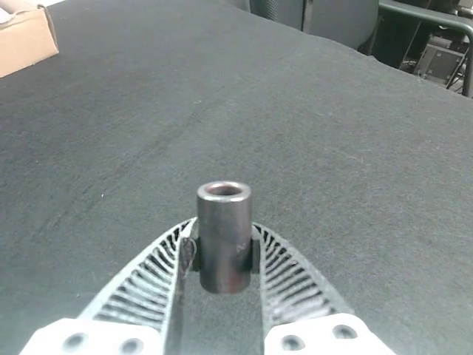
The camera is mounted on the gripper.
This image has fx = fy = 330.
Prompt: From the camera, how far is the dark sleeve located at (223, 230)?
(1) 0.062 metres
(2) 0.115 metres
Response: 2

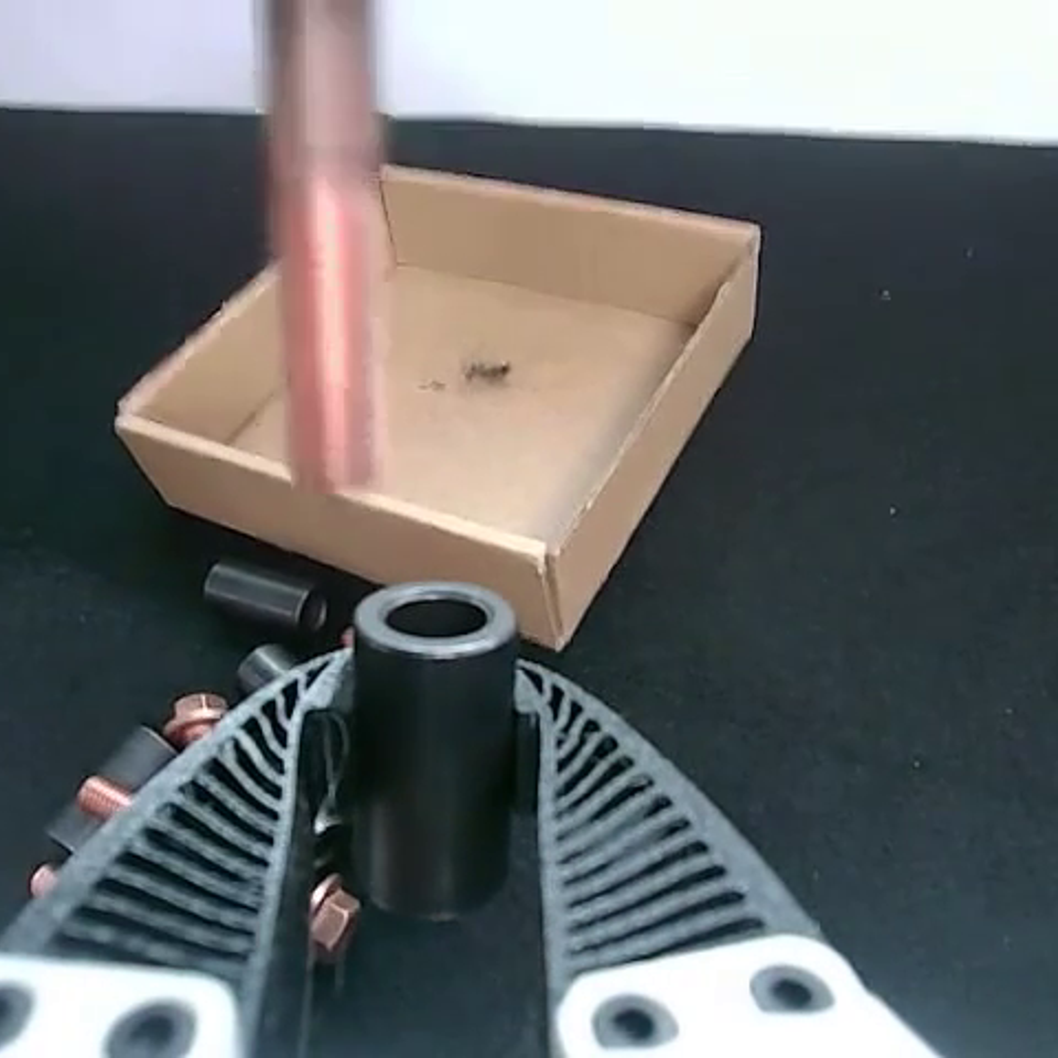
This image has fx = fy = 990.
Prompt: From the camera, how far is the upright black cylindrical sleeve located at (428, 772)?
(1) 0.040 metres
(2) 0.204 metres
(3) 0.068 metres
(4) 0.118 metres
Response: 4

